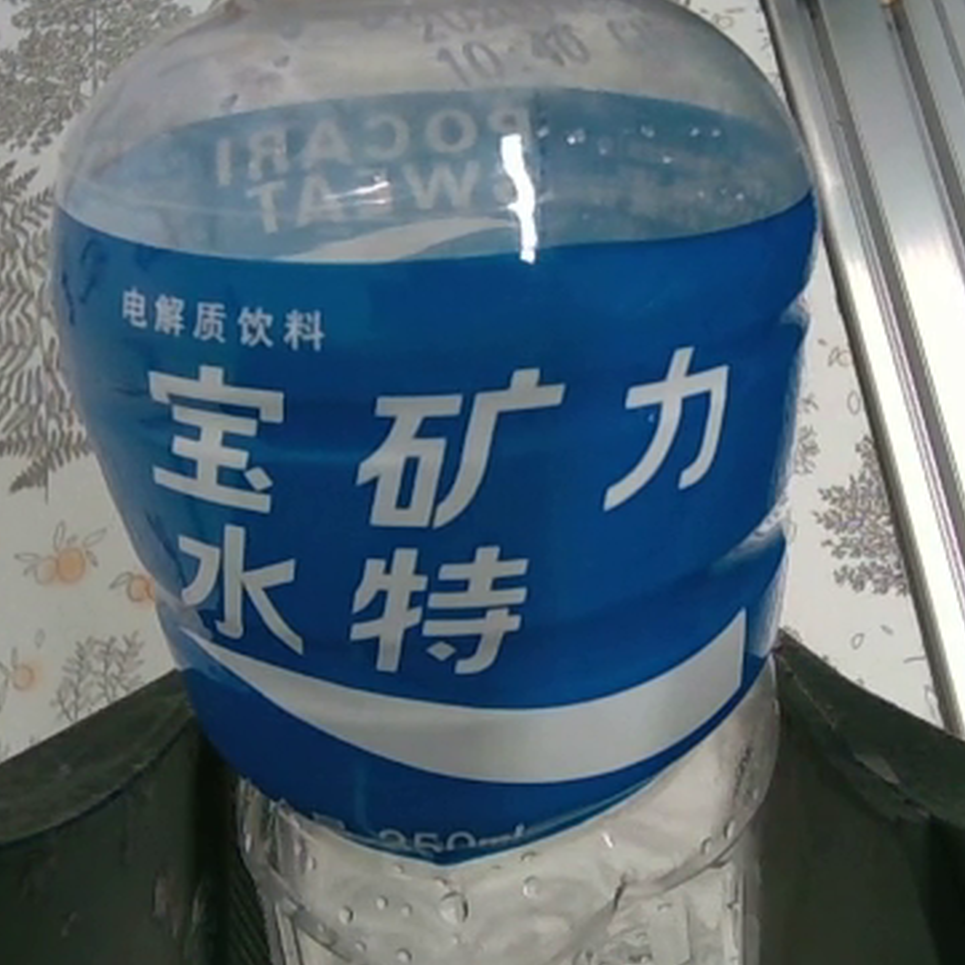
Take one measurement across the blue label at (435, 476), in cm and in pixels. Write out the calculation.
True size: about 5.2 cm
Edges: (435, 97), (435, 856)
Apparent size = 856 - 97 = 759 px
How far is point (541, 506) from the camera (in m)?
0.065
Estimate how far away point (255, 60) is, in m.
0.070
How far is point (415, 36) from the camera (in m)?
0.067
